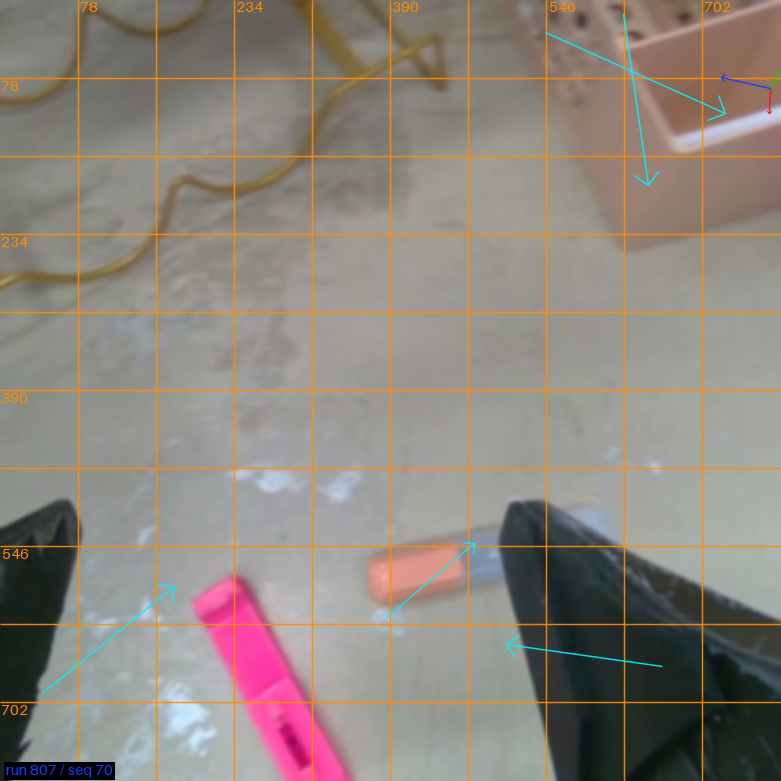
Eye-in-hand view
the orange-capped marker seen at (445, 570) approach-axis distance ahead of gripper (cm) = 8
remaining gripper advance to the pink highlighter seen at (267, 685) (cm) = 4
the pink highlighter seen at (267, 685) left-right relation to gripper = left
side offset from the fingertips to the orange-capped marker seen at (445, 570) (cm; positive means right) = 6
